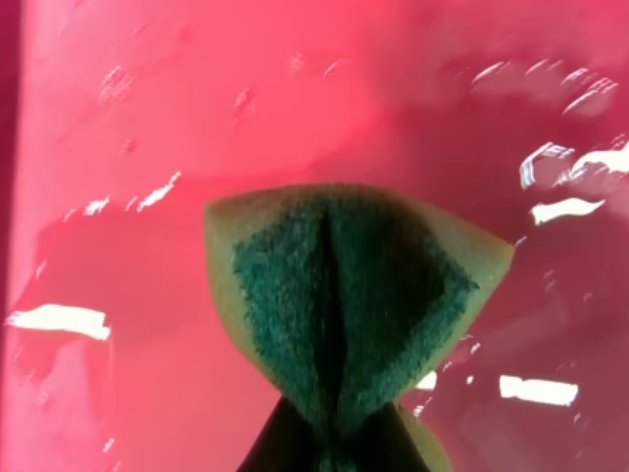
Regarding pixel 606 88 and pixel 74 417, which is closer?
pixel 606 88

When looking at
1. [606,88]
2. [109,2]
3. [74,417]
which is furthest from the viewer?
[74,417]

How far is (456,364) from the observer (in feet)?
0.612

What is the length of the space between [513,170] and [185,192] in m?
0.108

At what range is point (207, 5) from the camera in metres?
0.128

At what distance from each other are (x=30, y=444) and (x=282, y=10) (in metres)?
0.172

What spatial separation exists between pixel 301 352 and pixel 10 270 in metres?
0.116

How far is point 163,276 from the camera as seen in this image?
157mm

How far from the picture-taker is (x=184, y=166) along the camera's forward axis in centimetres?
14.4

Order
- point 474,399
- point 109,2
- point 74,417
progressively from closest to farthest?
1. point 109,2
2. point 74,417
3. point 474,399

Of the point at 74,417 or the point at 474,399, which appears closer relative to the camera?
the point at 74,417

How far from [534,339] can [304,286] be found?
0.466 feet

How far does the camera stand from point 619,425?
0.214m

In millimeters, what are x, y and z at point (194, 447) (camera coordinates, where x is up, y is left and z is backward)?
(-81, 46, -186)

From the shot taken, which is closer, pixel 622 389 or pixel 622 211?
pixel 622 211

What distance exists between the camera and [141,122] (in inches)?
5.43

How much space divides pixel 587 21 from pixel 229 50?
109 millimetres

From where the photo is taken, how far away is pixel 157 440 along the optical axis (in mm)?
182

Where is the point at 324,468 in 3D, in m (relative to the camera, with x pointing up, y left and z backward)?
(-0.030, -0.001, -0.061)

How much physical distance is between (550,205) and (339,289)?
116 mm

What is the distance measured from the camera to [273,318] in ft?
0.267

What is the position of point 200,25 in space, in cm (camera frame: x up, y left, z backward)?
(5.7, 3.1, -13.0)

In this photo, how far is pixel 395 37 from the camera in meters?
0.137
